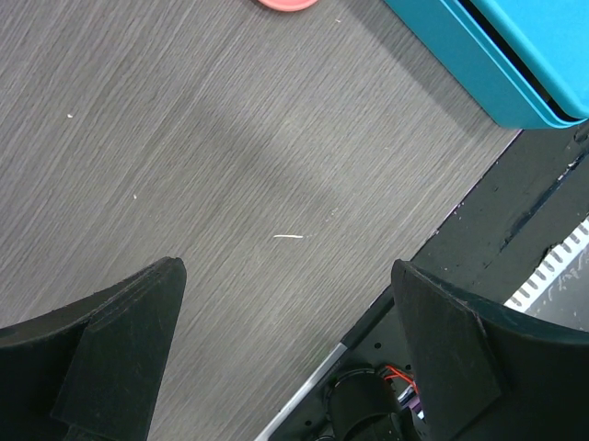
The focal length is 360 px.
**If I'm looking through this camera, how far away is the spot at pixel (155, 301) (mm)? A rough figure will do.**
118 millimetres.

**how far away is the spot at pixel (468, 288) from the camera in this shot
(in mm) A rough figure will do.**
328 millimetres.

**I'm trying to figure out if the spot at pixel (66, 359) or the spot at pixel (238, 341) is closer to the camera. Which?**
The spot at pixel (66, 359).

